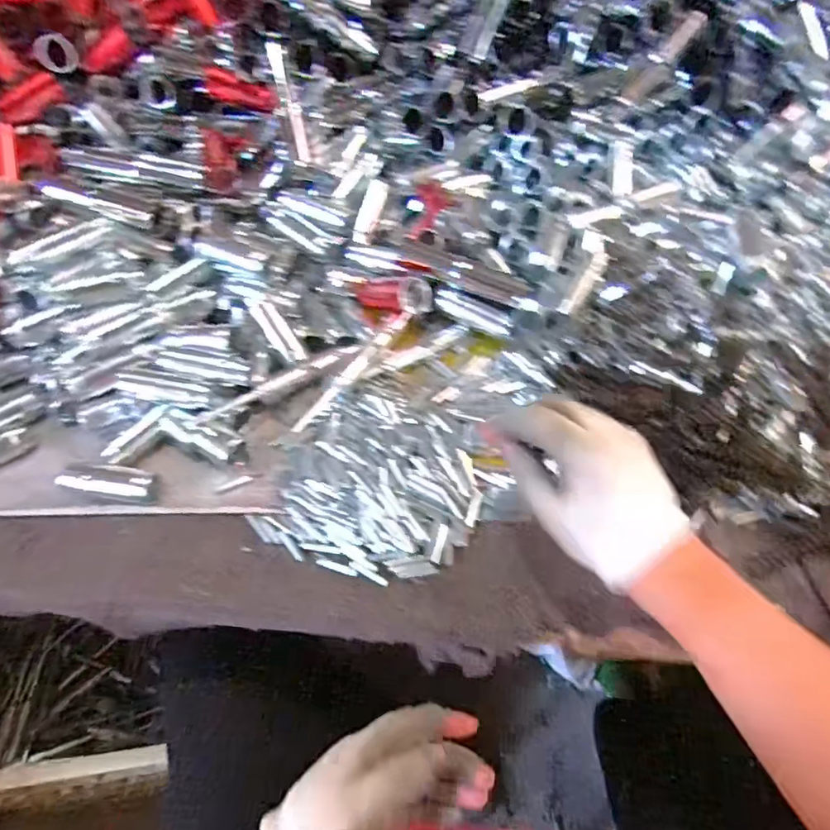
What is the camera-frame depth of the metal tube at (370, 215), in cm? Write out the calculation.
Edges: (381, 180), (359, 243)
Actual size across the view ≈ 6.6 cm
Apparent size = √((381 − 359)² + (243 − 180)²) = 67 px
Focal length ≈ 560 px
Depth = focal length × actual size / apparent size = 560 × 6.6 / 67 = 55.2 cm
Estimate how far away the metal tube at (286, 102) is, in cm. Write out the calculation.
Edges: (271, 41), (307, 163)
Actual size across the view ≈ 12.7 cm
Apparent size = √((307 − 271)² + (163 − 41)²) = 127 px
Depth = focal length × actual size / apparent size = 560 × 12.7 / 127 = 56.0 cm
